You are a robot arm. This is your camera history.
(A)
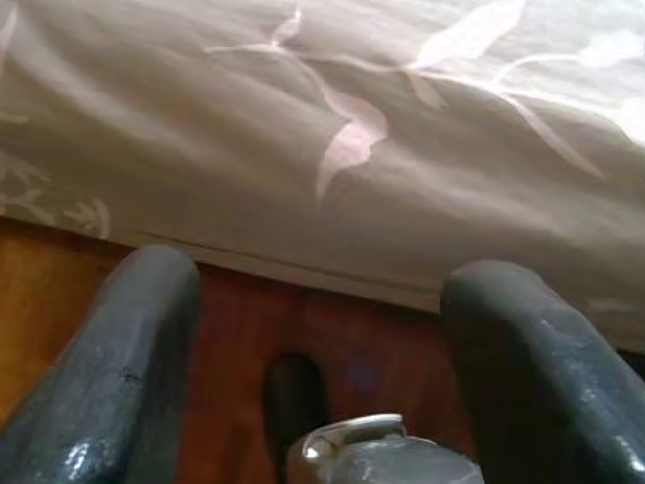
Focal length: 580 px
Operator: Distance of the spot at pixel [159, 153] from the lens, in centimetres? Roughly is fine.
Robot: 30 centimeters.
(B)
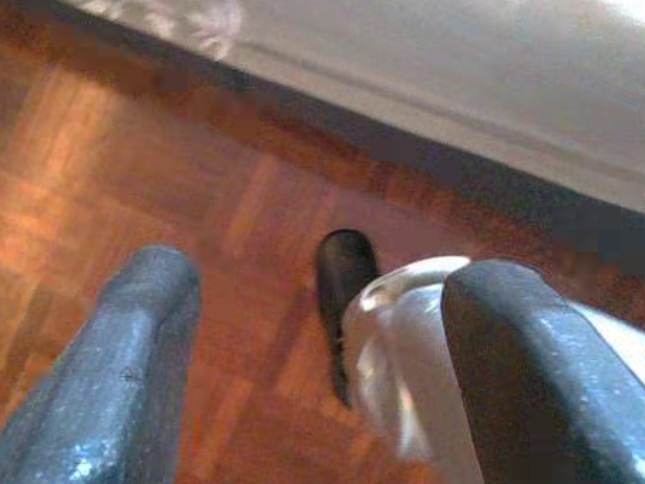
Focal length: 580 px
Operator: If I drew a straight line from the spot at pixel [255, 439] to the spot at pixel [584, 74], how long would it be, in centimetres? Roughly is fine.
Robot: 54 centimeters.
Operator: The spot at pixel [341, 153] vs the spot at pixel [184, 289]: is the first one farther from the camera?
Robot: Yep.
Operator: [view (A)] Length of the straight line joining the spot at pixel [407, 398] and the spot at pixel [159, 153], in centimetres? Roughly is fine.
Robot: 47 centimeters.
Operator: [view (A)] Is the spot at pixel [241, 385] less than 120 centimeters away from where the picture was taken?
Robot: Yep.
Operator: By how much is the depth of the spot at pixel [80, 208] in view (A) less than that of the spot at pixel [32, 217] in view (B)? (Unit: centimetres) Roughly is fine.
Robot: 26 centimeters.
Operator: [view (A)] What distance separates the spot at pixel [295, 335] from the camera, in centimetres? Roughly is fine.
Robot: 66 centimeters.
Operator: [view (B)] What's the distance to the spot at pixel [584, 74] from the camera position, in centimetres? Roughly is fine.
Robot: 30 centimeters.
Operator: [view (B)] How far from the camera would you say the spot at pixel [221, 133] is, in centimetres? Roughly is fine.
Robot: 67 centimeters.
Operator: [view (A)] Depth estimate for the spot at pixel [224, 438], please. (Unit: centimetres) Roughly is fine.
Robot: 64 centimeters.
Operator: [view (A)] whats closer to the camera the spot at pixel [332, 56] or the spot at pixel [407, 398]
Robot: The spot at pixel [332, 56].
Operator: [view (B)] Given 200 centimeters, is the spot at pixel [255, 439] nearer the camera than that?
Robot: Yep.
